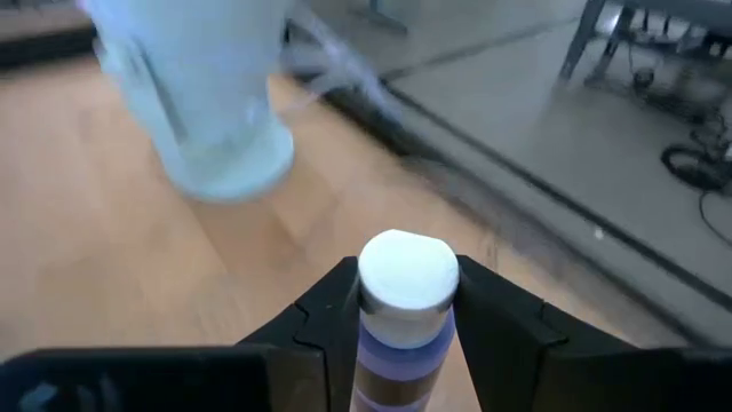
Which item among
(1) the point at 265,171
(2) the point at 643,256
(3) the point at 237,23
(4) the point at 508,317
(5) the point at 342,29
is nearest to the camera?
(4) the point at 508,317

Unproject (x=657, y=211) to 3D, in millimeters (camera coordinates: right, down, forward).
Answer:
(1085, 7, 1388)

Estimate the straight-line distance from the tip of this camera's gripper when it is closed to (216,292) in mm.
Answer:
157

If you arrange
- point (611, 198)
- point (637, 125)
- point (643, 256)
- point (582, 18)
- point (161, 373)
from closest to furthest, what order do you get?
point (161, 373), point (643, 256), point (611, 198), point (637, 125), point (582, 18)

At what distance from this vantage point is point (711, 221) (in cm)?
136.2

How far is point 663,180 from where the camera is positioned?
1.517m

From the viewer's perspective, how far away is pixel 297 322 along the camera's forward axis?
0.218 feet

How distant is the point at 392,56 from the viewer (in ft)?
7.428

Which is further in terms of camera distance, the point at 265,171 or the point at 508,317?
the point at 265,171

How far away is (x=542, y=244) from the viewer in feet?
0.800

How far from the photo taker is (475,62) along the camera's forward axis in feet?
7.363

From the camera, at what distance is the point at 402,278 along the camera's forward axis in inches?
3.73

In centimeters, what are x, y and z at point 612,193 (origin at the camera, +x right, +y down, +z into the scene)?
(95.4, -6.0, 144.6)

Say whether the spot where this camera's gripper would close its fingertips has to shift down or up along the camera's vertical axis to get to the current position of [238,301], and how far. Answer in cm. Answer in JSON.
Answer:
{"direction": "down", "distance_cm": 3.6}

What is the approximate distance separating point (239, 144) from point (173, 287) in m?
0.113

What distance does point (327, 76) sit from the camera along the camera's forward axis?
369mm

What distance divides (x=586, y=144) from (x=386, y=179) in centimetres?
169.7

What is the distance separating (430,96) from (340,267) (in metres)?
1.957

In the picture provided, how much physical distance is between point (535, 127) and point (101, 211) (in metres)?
1.827

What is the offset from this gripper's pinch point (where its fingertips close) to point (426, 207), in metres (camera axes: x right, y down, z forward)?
(0.033, -0.020, 0.170)

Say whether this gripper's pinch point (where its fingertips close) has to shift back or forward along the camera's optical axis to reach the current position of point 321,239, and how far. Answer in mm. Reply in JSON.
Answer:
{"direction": "forward", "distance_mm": 146}

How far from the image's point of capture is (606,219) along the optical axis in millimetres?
1350

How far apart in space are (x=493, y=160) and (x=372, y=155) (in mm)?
1364

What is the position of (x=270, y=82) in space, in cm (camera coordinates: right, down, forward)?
(-10.4, -13.5, 39.8)

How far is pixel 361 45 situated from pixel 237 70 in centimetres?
235.7

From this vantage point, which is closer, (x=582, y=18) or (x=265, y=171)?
(x=265, y=171)

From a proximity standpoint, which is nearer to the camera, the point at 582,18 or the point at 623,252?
the point at 623,252
